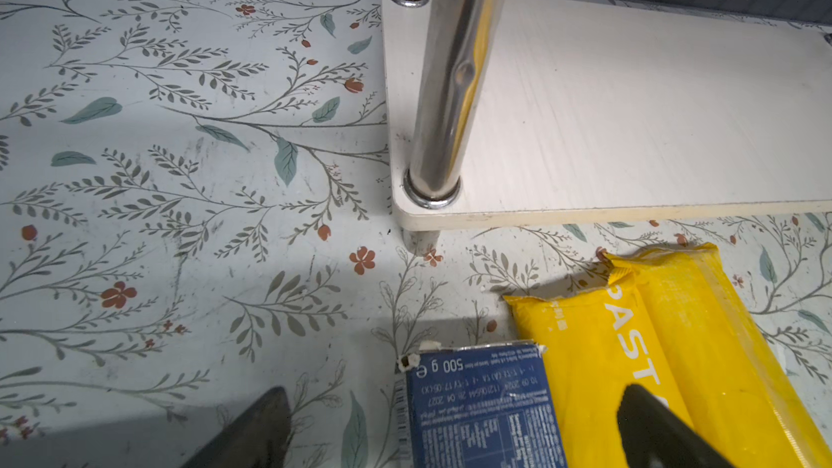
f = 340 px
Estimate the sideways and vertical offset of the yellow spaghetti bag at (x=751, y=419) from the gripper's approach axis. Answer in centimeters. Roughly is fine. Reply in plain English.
In the tool frame, pointing the fingers straight at the yellow spaghetti bag at (x=751, y=419) calls for a shift of 16 centimeters to the right and 9 centimeters down.
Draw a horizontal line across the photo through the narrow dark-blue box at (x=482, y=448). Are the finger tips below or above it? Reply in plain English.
The finger tips appear above the narrow dark-blue box at (x=482, y=448) in the photo.
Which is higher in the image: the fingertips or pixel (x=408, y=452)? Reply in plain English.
In the image, the fingertips appear higher than pixel (x=408, y=452).
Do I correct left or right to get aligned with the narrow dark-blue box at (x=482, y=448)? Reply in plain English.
The lateral correction needed for the narrow dark-blue box at (x=482, y=448) is to the right.
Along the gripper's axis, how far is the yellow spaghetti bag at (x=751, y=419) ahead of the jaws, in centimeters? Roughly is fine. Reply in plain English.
The axial distance from the jaws to the yellow spaghetti bag at (x=751, y=419) is 5 centimeters.
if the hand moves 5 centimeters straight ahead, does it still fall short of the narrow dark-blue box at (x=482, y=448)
No.
